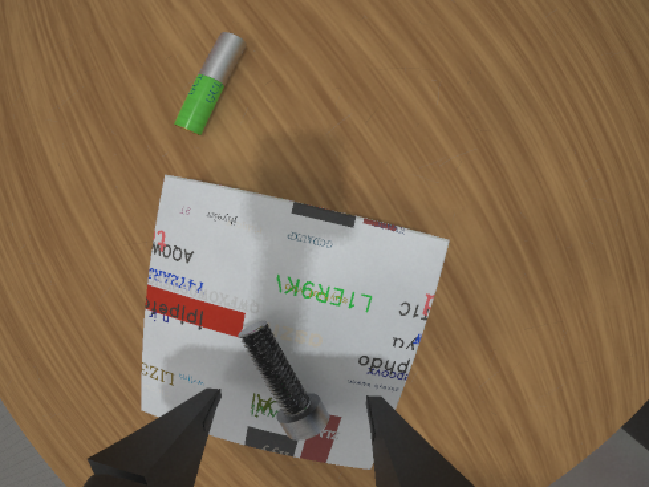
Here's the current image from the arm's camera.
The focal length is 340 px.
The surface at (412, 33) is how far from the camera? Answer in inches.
5.7 in or so.
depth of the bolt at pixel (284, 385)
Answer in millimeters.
114 mm.
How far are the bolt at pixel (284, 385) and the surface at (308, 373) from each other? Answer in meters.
approx 0.016 m
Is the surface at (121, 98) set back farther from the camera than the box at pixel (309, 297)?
yes
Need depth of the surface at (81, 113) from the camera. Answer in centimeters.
About 15.0 cm from the camera.
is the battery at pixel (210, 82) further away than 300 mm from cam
no
